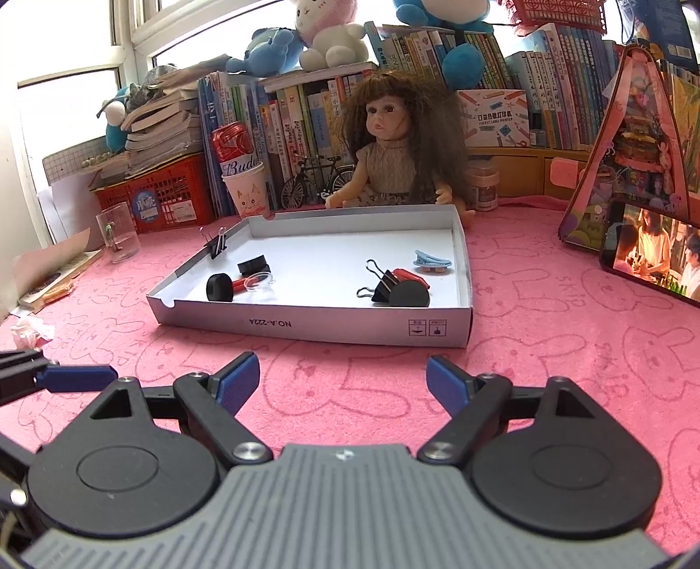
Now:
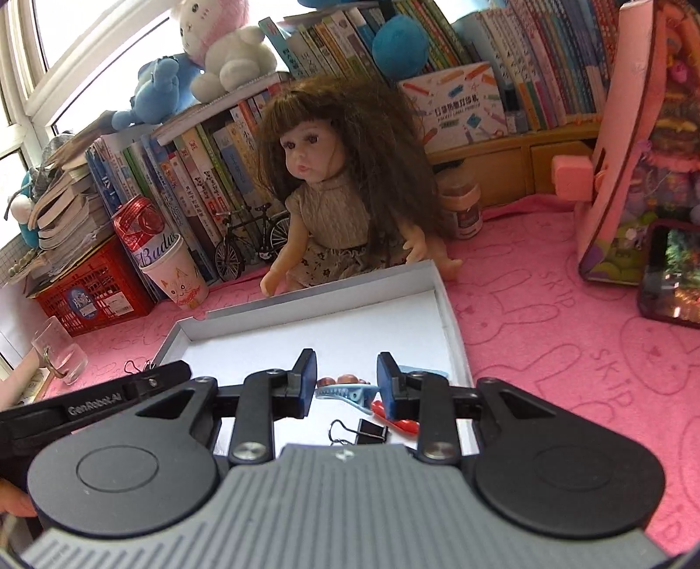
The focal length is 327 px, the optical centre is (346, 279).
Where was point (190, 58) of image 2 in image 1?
[300, 35]
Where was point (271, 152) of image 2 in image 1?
[357, 113]
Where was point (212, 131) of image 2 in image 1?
[308, 93]
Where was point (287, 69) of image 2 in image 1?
[377, 62]
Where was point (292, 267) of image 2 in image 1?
[349, 199]
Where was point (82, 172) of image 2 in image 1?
[190, 94]
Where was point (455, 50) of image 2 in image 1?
[502, 78]
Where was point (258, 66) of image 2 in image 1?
[355, 55]
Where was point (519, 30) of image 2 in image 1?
[552, 71]
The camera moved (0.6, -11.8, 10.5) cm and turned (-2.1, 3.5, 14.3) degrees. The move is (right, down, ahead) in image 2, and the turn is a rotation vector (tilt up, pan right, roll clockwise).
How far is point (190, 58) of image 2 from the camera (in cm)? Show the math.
Match in image 1: (300, 35)
Lens distortion: too large to triangulate
Depth ≈ 40.9 cm
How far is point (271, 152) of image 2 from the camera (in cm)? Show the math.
Match in image 1: (357, 113)
Lens distortion: too large to triangulate
Depth ≈ 31.8 cm
